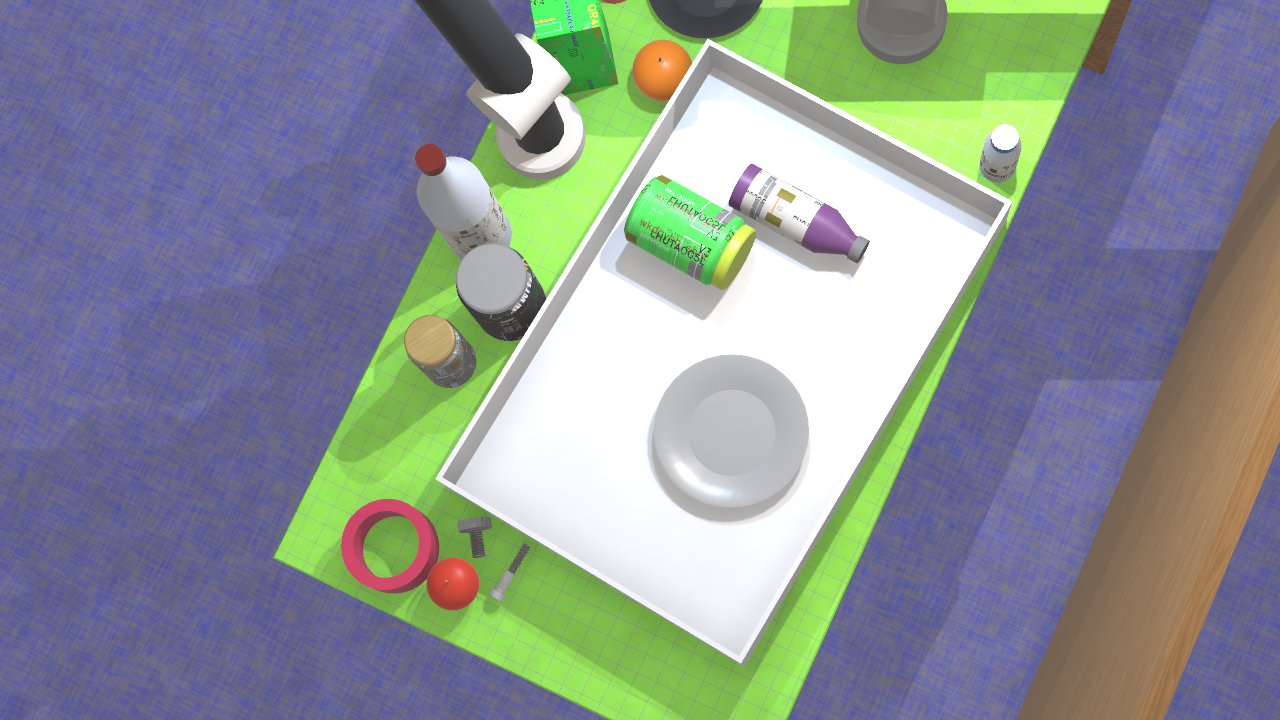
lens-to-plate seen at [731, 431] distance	2.25 meters.
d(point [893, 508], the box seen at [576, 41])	1.14 meters.
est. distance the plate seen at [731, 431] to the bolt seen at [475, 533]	0.32 meters.
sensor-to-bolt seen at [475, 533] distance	2.23 meters.
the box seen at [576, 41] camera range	2.20 meters.
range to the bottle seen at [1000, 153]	2.20 meters.
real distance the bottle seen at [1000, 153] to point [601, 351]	0.51 meters.
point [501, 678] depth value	3.07 meters.
